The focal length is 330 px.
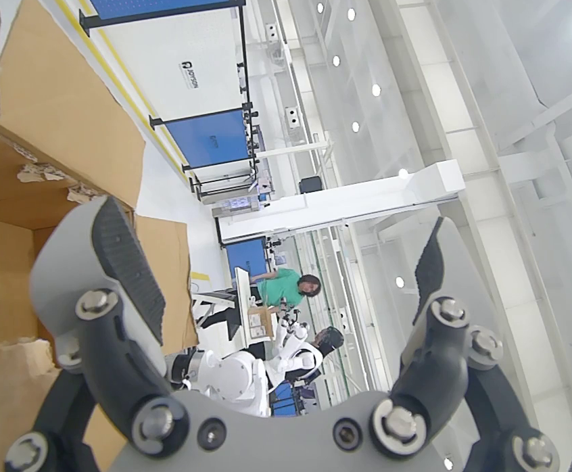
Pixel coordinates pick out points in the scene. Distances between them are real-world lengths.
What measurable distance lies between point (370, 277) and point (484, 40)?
4999 mm

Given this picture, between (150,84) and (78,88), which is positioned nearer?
(78,88)

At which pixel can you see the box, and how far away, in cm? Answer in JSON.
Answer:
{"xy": [44, 101], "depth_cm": 27.7}

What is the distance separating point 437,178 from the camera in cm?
489.6

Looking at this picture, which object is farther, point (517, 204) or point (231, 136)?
point (517, 204)

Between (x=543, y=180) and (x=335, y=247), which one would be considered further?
(x=335, y=247)

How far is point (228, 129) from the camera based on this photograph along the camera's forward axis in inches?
149.24

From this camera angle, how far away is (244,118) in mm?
3637

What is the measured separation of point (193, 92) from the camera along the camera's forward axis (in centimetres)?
304.4

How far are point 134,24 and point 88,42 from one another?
0.358 m

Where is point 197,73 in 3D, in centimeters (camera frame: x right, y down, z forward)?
(-80.9, -148.0, 278.7)

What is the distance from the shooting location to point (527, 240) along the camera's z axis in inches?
183.33

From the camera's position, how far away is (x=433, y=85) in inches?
194.32

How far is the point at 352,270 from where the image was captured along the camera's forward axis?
7581 mm

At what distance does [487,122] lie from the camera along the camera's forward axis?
4.919m

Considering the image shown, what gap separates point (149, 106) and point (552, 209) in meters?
5.363

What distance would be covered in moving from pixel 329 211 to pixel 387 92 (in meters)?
2.597

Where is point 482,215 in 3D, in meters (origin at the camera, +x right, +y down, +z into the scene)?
(2.884, -0.301, 4.726)
